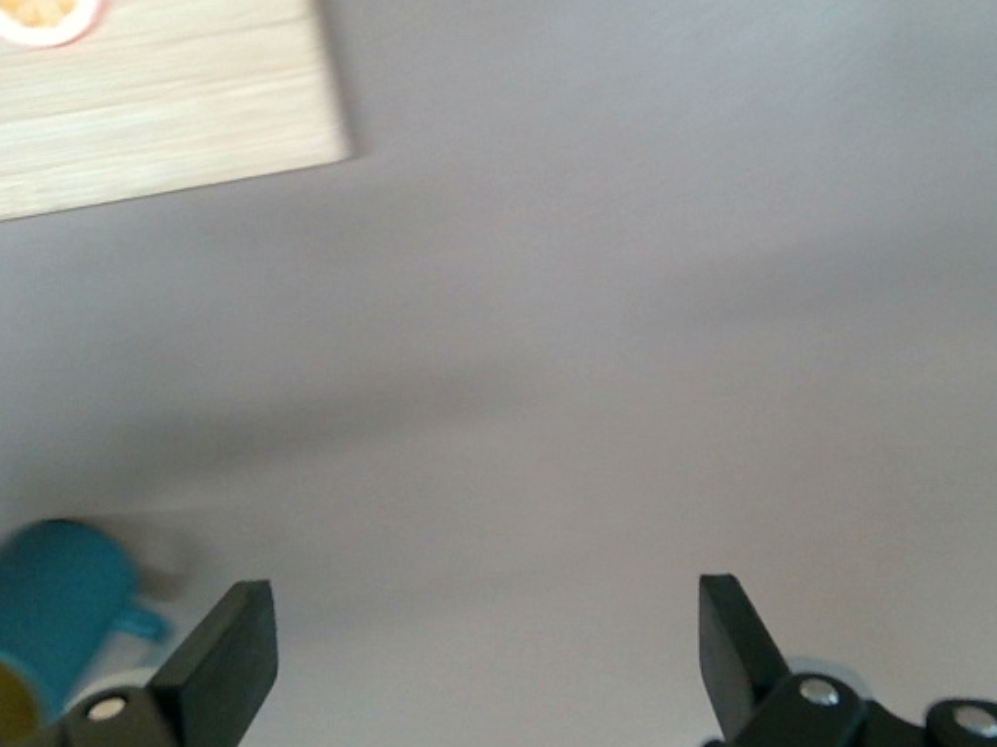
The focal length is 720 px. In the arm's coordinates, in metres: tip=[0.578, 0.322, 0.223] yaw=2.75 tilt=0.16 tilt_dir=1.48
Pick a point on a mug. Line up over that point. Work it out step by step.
Mug: at (34, 612)
Going straight down, the gripper lands at: (491, 329)
Error right in the image ~ -0.211 m
Error up in the image ~ -0.109 m
Image right, in the arm's axes = (cos(yaw), sin(yaw)) = (cos(2.75), sin(2.75)) = (-0.924, 0.382)
Image up, in the arm's axes = (-sin(yaw), cos(yaw)) = (-0.382, -0.924)
Move = error right * image right + error up * image up = -0.211 * (-0.924, 0.382) + (-0.109) * (-0.382, -0.924) = (0.237, 0.020) m
New position = tip + move = (0.578, 0.322) + (0.237, 0.020) = (0.815, 0.342) m
Distance to move = sqrt(0.237**2 + 0.020**2) = 0.238 m
Lined up already (within 0.02 m)? 0.238 >= 0.02, so no
